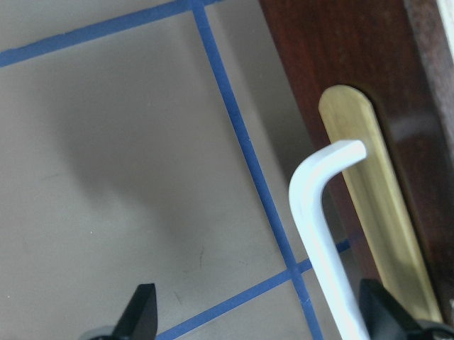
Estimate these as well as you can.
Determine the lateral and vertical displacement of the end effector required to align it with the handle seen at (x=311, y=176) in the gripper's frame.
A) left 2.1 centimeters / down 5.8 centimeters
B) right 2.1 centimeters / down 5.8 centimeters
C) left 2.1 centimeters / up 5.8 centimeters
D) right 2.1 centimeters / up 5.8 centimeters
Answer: D
